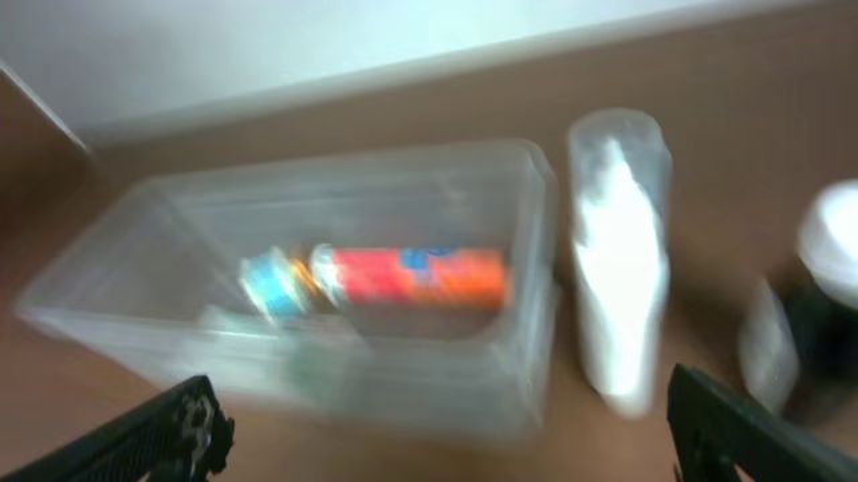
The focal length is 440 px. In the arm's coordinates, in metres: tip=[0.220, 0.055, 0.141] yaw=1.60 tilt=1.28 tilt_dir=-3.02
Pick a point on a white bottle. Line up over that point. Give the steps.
White bottle: pixel (636, 295)
Spot straight below the gripper: below the picture
Offset right in the picture ≈ 0.065 m
Offset up in the picture ≈ 0.060 m
Picture right, in the arm's axes = (cos(yaw), sin(yaw)) = (cos(1.60), sin(1.60)) = (-0.029, 1.000)
Picture up, in the arm's axes = (-sin(yaw), cos(yaw)) = (-1.000, -0.029)
Move = offset right × picture right + offset up × picture up = 0.065 × (-0.029, 1.000) + 0.060 × (-1.000, -0.029) = (-0.062, 0.063) m
Goal = tip + move = (0.220, 0.055) + (-0.062, 0.063) = (0.158, 0.118) m
Distance to move = √((-0.062)² + 0.063²) = 0.088 m
Lined up to begin with (within 0.02 m)? 0.088 ≥ 0.02, so no
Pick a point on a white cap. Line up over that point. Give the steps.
White cap: pixel (829, 226)
Spot straight below the gripper: below the picture
Offset right in the picture ≈ 0.123 m
Offset up in the picture ≈ 0.057 m
Picture right, in the arm's axes = (cos(yaw), sin(yaw)) = (cos(1.60), sin(1.60)) = (-0.029, 1.000)
Picture up, in the arm's axes = (-sin(yaw), cos(yaw)) = (-1.000, -0.029)
Move = offset right × picture right + offset up × picture up = 0.123 × (-0.029, 1.000) + 0.057 × (-1.000, -0.029) = (-0.061, 0.121) m
Goal = tip + move = (0.220, 0.055) + (-0.061, 0.121) = (0.159, 0.176) m
Distance to move = √((-0.061)² + 0.121²) = 0.136 m
Lined up to begin with (within 0.02 m)? 0.136 ≥ 0.02, so no
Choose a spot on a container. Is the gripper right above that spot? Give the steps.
Container: pixel (138, 293)
Spot straight below the gripper: below the picture
Offset right in the picture ≈ -0.264 m
Offset up in the picture ≈ 0.173 m
Picture right, in the arm's axes = (cos(yaw), sin(yaw)) = (cos(1.60), sin(1.60)) = (-0.029, 1.000)
Picture up, in the arm's axes = (-sin(yaw), cos(yaw)) = (-1.000, -0.029)
Move = offset right × picture right + offset up × picture up = -0.264 × (-0.029, 1.000) + 0.173 × (-1.000, -0.029) = (-0.165, -0.269) m
Goal = tip + move = (0.220, 0.055) + (-0.165, -0.269) = (0.055, -0.214) m
Distance to move = √((-0.165)² + (-0.269)²) = 0.316 m
Lined up (within 0.02 m)? 0.316 ≥ 0.02, so no
